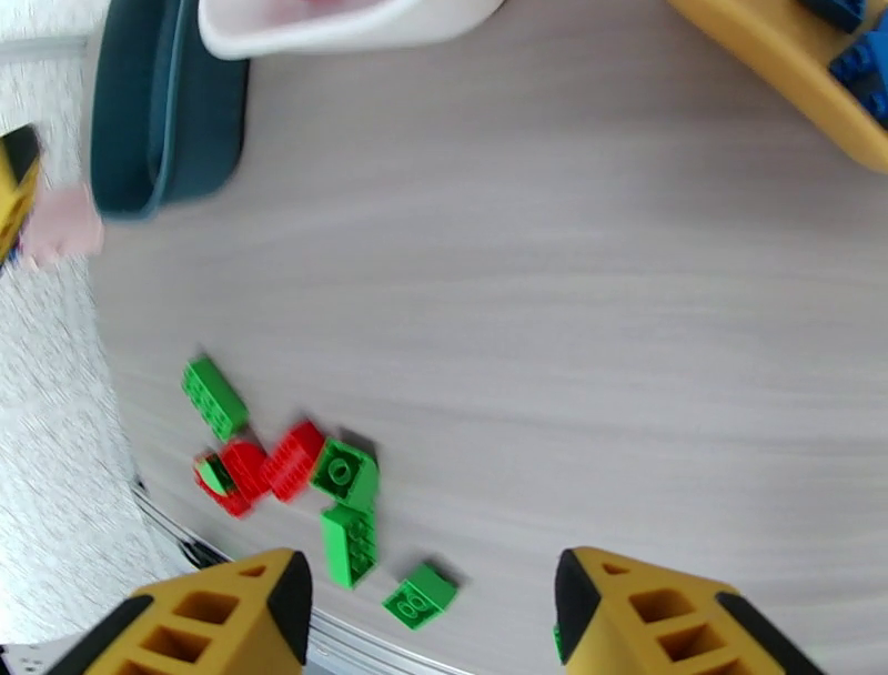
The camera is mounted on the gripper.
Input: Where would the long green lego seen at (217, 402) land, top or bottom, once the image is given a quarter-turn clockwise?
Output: top
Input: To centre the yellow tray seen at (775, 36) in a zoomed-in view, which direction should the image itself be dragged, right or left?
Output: left
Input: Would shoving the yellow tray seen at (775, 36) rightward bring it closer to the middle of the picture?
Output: no
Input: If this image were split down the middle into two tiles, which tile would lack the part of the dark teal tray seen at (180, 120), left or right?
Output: right
